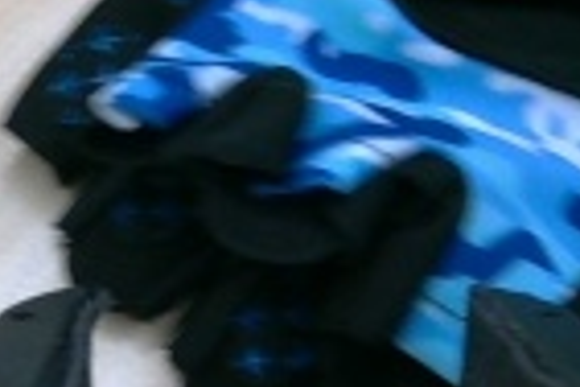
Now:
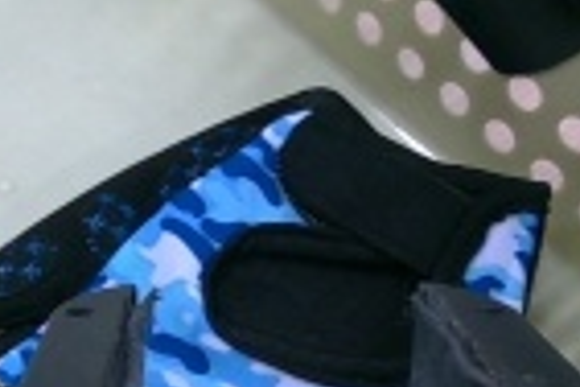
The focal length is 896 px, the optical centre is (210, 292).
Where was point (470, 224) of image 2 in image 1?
moved
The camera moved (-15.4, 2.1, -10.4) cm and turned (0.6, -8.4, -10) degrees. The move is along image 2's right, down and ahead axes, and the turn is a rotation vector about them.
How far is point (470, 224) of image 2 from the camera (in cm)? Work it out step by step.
Same point in image 1: it moved, so can't triangulate
Estimated depth: about 19.4 cm
